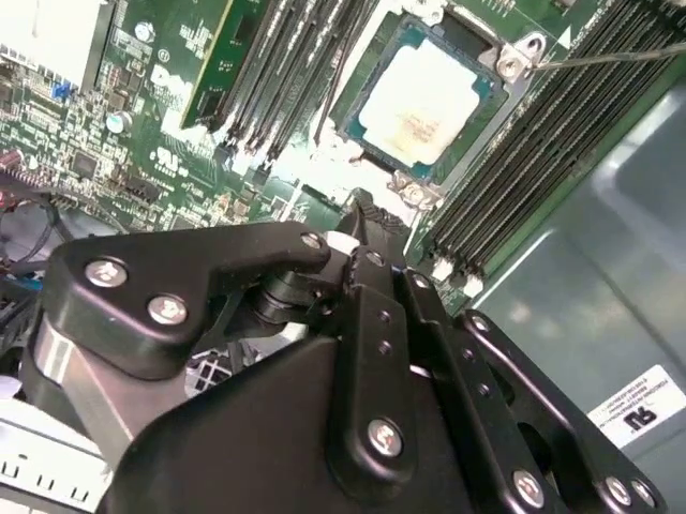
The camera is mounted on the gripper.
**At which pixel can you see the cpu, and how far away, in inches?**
column 423, row 90, 7.3 inches

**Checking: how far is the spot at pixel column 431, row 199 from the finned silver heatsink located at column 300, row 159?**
I can't tell, because I don't see any finned silver heatsink.

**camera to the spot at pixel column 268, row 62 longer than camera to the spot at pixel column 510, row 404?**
Yes.

